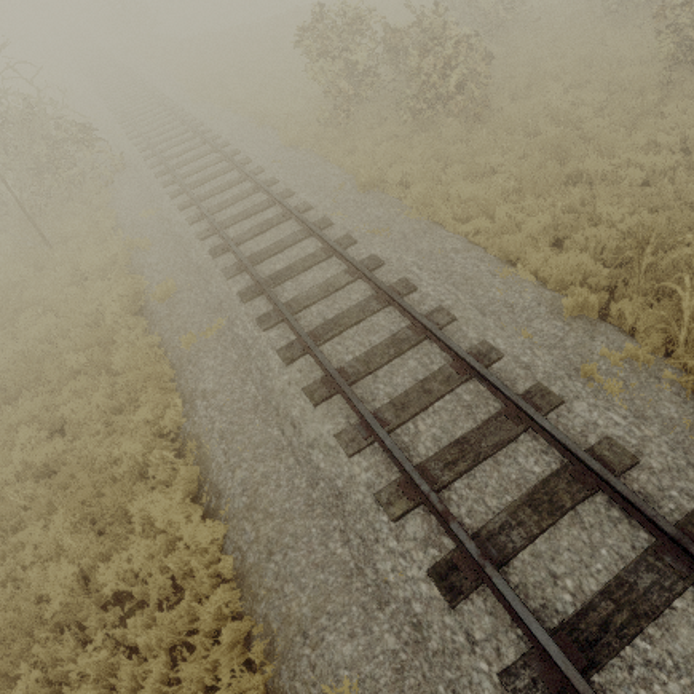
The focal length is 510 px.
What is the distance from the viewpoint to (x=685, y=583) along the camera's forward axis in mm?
4568

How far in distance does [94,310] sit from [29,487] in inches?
182

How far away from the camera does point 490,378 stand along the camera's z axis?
644cm

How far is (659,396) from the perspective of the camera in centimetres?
607

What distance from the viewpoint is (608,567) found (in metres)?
4.87

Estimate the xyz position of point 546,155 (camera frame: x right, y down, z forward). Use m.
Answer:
(4.47, -4.31, 11.03)

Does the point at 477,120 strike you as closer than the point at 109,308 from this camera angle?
No

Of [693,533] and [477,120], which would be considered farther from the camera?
[477,120]

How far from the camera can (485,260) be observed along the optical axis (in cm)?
875

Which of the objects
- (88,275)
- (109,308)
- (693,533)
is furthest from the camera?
(88,275)

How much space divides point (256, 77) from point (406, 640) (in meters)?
23.5

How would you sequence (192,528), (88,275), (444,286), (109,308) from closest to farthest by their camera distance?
1. (192,528)
2. (444,286)
3. (109,308)
4. (88,275)

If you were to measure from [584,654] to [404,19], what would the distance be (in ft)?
84.4

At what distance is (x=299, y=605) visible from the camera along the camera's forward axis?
5596 mm

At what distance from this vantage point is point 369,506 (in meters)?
5.95

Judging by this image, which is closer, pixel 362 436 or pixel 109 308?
pixel 362 436

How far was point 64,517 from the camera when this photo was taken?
7299 millimetres

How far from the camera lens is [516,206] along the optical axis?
9936 mm

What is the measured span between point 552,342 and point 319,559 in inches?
164

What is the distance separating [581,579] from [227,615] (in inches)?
151

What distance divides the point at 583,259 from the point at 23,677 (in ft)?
29.7

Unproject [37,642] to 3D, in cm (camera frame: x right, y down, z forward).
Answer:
(-370, 351, 651)
